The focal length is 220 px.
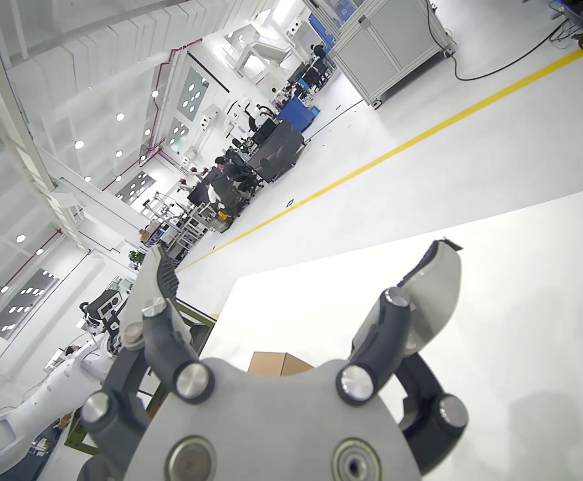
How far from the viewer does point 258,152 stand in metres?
3.132

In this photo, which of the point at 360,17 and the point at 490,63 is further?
the point at 360,17

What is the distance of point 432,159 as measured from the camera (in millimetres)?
1337

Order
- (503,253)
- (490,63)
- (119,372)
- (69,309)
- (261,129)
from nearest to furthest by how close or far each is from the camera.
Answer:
(119,372)
(503,253)
(490,63)
(261,129)
(69,309)

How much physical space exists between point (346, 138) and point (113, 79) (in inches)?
166.94

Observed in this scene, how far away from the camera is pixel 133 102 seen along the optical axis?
15.060ft

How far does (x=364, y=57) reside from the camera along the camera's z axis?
7.150ft

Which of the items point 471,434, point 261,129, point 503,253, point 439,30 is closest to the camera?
point 471,434

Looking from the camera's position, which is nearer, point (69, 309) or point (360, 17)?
point (360, 17)

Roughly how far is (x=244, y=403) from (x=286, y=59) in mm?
7234

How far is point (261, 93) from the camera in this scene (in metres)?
5.363

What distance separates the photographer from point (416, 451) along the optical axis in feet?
0.183

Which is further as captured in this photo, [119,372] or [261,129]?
[261,129]

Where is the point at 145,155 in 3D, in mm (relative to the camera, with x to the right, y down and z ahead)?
(-3824, -2208, 5985)

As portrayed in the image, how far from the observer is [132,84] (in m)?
4.253

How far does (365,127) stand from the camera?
8.055 feet

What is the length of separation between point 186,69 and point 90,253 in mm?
4915

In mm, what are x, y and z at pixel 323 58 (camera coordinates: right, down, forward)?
(978, -4040, 4792)

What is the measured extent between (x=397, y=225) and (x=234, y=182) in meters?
2.915

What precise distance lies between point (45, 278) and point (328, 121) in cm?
661.8

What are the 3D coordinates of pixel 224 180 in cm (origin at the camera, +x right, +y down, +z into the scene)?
(-89.6, -82.9, 339.6)

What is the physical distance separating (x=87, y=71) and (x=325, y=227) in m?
4.372

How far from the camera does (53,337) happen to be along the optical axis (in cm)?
397.2
